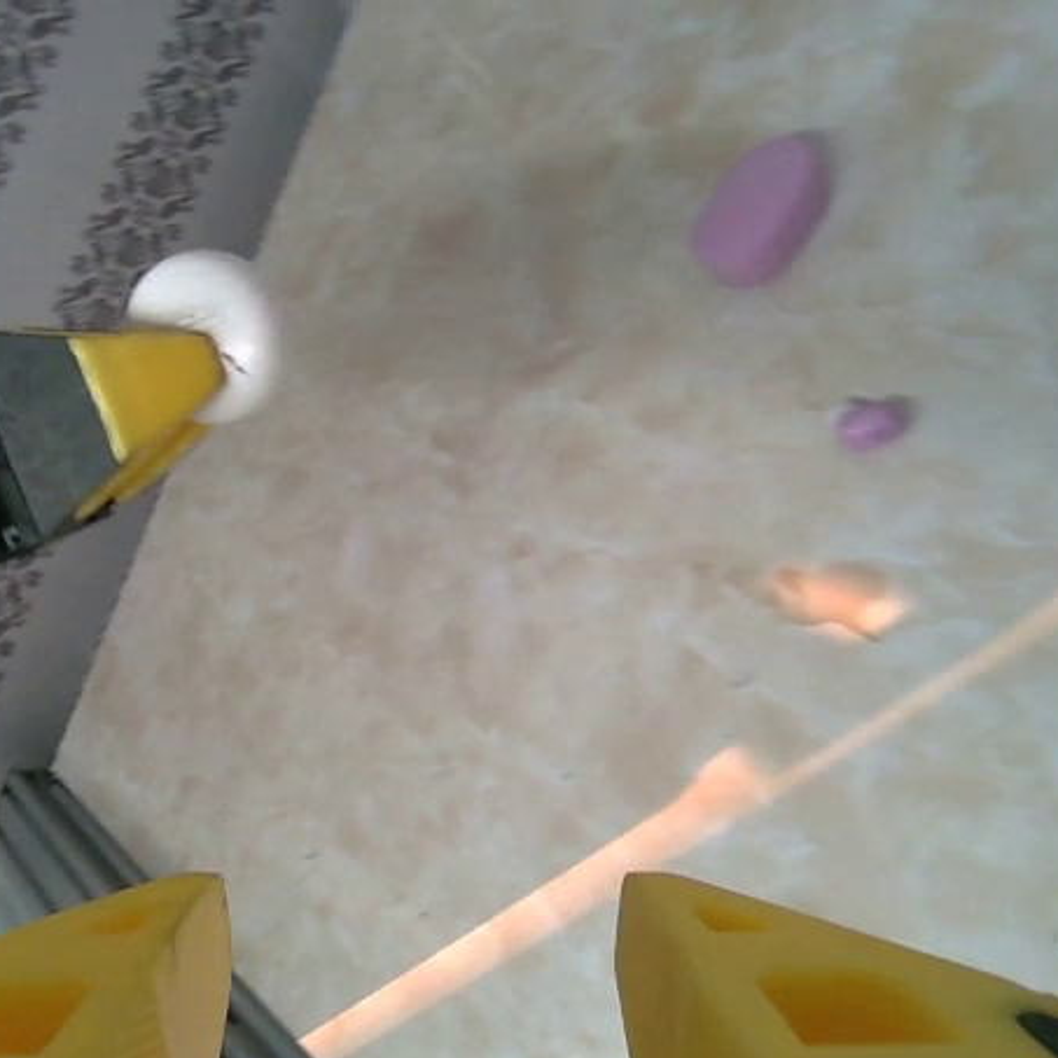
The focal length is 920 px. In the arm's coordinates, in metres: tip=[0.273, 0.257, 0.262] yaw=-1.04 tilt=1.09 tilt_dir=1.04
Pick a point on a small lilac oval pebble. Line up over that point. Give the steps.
Small lilac oval pebble: pixel (762, 211)
Spot straight below the gripper: (1027, 962)
Gap right in the picture ≈ -0.016 m
Gap up in the picture ≈ 0.279 m
Picture right, in the arm's axes = (cos(yaw), sin(yaw)) = (cos(-1.04), sin(-1.04)) = (0.506, -0.862)
Picture up, in the arm's axes = (-sin(yaw), cos(yaw)) = (0.862, 0.506)
Move = gap right × picture right + gap up × picture up = -0.016 × (0.506, -0.862) + 0.279 × (0.862, 0.506) = (0.232, 0.155) m
New position = tip + move = (0.273, 0.257) + (0.232, 0.155) = (0.505, 0.412) m
Length of the move = √(0.232² + 0.155²) = 0.279 m
Lined up to begin with (within 0.02 m)? 0.279 ≥ 0.02, so no
